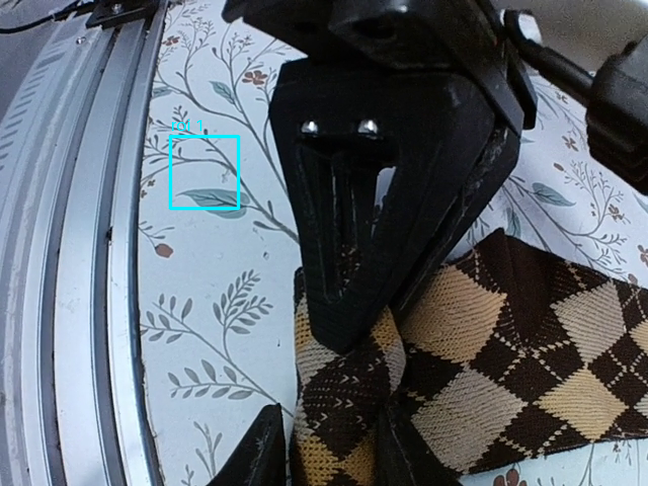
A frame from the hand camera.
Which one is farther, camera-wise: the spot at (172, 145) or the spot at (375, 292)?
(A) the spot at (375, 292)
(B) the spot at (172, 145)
B

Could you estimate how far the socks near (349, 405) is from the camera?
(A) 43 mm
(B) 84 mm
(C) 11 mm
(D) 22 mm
B

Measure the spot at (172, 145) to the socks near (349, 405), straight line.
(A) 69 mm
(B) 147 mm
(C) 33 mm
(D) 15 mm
B

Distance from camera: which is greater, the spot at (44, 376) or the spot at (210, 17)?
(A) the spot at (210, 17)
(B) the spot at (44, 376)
A

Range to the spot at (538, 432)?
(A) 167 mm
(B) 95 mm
B

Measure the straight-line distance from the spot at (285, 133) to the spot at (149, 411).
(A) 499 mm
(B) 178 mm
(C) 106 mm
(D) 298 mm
C

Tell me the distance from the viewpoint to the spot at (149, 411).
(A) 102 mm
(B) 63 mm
A

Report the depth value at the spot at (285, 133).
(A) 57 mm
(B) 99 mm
B

